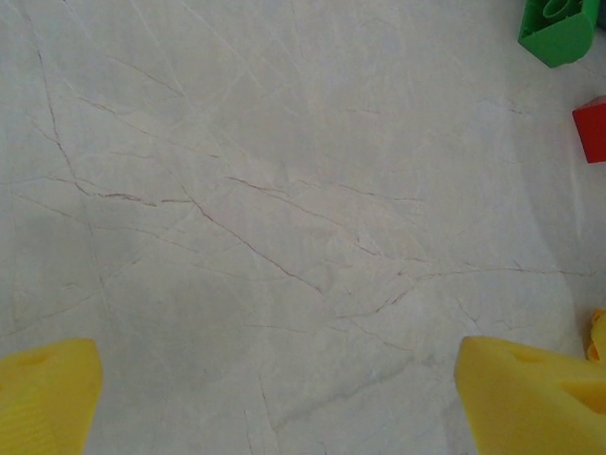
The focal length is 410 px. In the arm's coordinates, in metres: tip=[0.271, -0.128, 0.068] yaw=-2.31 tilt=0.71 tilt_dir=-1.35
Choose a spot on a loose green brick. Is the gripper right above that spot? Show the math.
Loose green brick: at (562, 14)
Going straight down, the gripper lands at: (209, 324)
Offset right in the picture ≈ 0.167 m
Offset up in the picture ≈ 0.137 m
Picture right, in the arm's axes = (cos(yaw), sin(yaw)) = (cos(-2.31), sin(-2.31)) = (-0.674, -0.739)
Picture up, in the arm's axes = (-sin(yaw), cos(yaw)) = (0.739, -0.674)
Move = offset right * picture right + offset up * picture up = 0.167 * (-0.674, -0.739) + 0.137 * (0.739, -0.674) = (-0.011, -0.216) m
Goal = tip + move = (0.271, -0.128) + (-0.011, -0.216) = (0.260, -0.344) m
Length of the move = sqrt((-0.011)^2 + (-0.216)^2) = 0.216 m
Lined up (within 0.02 m)? 0.216 >= 0.02, so no
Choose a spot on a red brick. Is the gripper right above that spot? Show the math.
Red brick: at (598, 127)
Going straight down, the gripper lands at: (209, 324)
Offset right in the picture ≈ 0.210 m
Offset up in the picture ≈ 0.089 m
Picture right, in the arm's axes = (cos(yaw), sin(yaw)) = (cos(-2.31), sin(-2.31)) = (-0.674, -0.739)
Picture up, in the arm's axes = (-sin(yaw), cos(yaw)) = (0.739, -0.674)
Move = offset right * picture right + offset up * picture up = 0.210 * (-0.674, -0.739) + 0.089 * (0.739, -0.674) = (-0.076, -0.215) m
Goal = tip + move = (0.271, -0.128) + (-0.076, -0.215) = (0.195, -0.343) m
Length of the move = sqrt((-0.076)^2 + (-0.215)^2) = 0.228 m
Lined up (within 0.02 m)? 0.228 >= 0.02, so no
